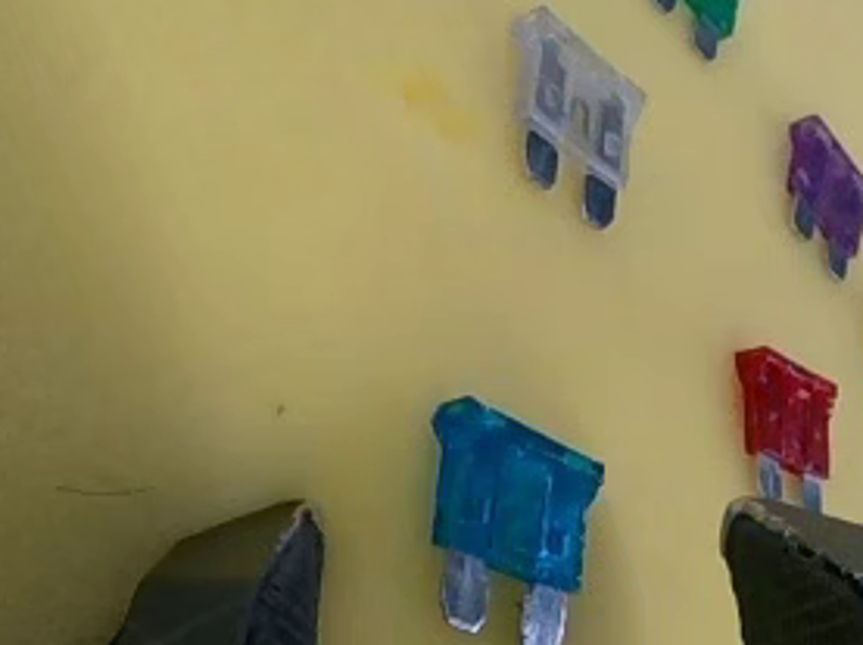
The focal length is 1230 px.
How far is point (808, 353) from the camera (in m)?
0.172
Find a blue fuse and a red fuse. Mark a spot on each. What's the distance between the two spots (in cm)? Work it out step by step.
Blue fuse: pixel (512, 496), depth: about 11.2 cm
Red fuse: pixel (789, 403), depth: about 15.7 cm
Difference across the image: about 4.1 cm
Depth difference = 15.7 - 11.2 = 4.5 cm
Straight-line distance = sqrt(difference across the image^2 + depth difference^2) = sqrt(4.1^2 + 4.5^2) = 6.1 cm
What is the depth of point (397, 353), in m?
0.112
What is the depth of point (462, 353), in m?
0.118
